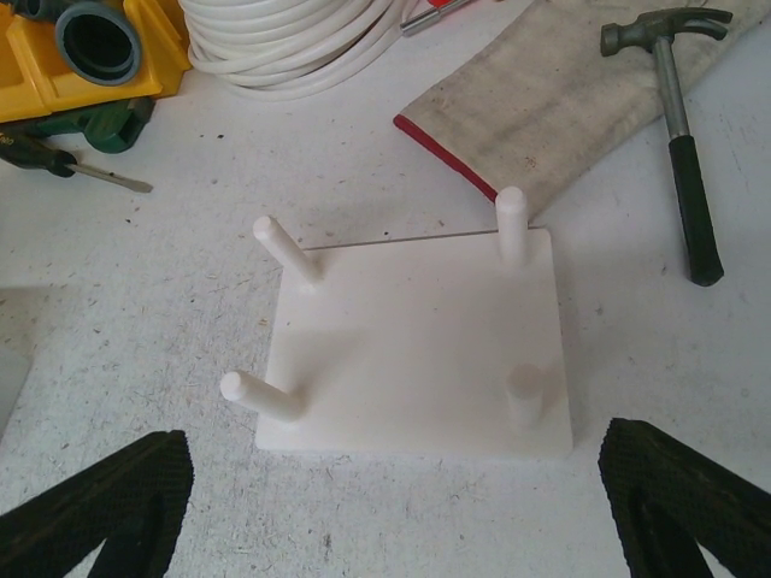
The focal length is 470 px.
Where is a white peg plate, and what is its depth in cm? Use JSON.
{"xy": [422, 349], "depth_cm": 24.8}
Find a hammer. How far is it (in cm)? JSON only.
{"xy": [681, 145], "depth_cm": 24.5}
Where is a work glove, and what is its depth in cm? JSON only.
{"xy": [566, 96], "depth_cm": 28.5}
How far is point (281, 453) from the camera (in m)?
0.25
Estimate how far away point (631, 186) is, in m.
0.27
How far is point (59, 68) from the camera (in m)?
0.41
